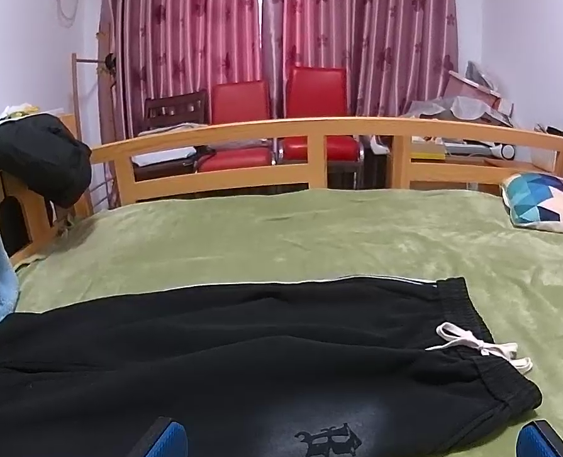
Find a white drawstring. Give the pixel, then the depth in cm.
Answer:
(468,339), 48.1 cm

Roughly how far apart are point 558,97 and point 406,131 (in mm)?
1042

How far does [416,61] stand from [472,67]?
1.320 feet

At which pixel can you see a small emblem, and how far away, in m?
[329, 442], 0.366 m

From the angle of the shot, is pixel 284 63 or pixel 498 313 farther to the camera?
pixel 284 63

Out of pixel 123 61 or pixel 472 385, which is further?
pixel 123 61

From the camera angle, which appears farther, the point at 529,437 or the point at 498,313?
the point at 498,313

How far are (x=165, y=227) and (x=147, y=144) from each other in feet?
1.055

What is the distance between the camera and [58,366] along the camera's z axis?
20.52 inches

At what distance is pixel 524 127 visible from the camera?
186.2cm

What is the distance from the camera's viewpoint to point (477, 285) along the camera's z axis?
2.228 feet

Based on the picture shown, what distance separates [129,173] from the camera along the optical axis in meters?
1.268

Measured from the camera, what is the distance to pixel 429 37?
7.534ft

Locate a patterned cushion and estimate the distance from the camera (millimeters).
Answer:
(550, 200), 969 millimeters

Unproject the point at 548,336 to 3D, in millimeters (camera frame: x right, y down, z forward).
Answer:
(430, 160, 505)

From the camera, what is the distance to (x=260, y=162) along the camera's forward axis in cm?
194.7

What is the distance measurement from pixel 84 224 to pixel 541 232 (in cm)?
144.0

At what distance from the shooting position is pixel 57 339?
590 millimetres

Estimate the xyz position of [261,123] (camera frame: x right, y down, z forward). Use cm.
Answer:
(-7.0, -33.1, 119.4)

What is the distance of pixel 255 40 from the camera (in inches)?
91.45
